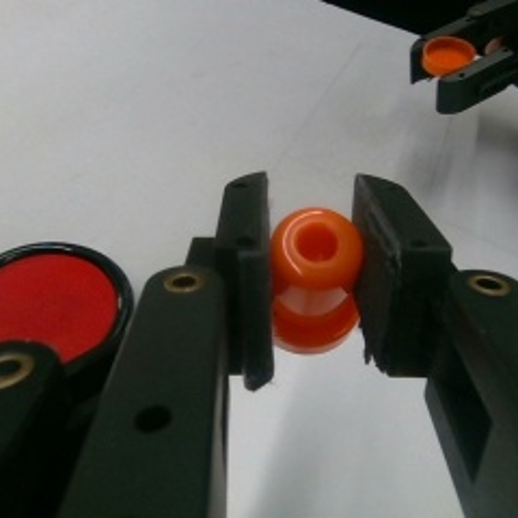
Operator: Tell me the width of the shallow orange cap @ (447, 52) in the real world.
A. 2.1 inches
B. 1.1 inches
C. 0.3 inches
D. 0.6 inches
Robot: B.
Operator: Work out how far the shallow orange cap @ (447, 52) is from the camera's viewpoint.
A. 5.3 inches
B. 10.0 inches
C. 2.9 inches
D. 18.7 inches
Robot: B.
